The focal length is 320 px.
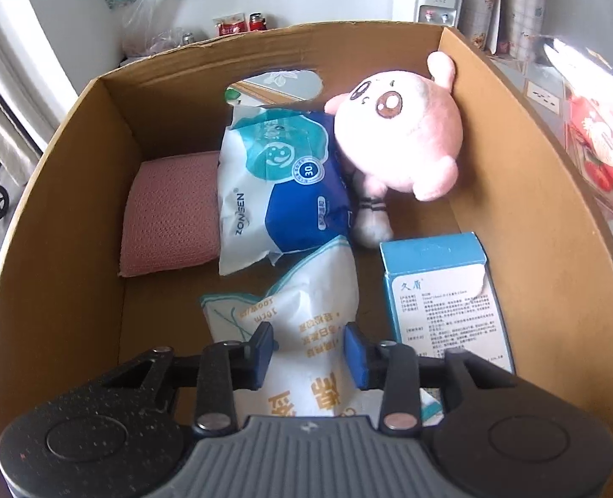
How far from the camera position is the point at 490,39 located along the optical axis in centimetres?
124.1

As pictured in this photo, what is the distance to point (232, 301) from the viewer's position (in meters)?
0.19

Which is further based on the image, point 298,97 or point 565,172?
point 298,97

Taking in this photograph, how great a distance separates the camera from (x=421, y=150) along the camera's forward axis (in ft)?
0.58

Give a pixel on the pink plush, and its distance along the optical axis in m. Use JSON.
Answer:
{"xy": [402, 136], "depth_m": 0.177}

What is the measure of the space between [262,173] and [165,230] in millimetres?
77

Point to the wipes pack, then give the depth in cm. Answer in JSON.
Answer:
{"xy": [280, 196], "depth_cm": 19.5}

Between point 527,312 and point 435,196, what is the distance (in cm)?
8.6

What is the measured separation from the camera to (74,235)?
172 mm

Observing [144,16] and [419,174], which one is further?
[144,16]

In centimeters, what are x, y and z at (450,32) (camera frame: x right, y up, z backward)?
(10.5, 16.0, -17.5)

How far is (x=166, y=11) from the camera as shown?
3.821 ft

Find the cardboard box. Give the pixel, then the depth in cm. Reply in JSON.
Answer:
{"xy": [72, 204], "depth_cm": 17.2}

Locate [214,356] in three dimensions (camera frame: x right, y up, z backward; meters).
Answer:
(-0.029, -0.033, -0.091)

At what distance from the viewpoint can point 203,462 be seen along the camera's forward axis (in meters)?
0.05

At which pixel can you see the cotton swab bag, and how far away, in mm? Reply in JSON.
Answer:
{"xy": [305, 318], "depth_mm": 138}

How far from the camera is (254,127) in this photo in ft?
0.72

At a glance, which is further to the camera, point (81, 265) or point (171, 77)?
point (171, 77)

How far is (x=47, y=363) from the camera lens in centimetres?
12.8

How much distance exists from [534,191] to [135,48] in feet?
6.16

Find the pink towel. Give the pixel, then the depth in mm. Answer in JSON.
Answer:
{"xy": [170, 213], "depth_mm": 211}

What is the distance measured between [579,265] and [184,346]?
0.23 meters

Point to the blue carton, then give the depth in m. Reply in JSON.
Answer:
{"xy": [441, 301], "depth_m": 0.176}
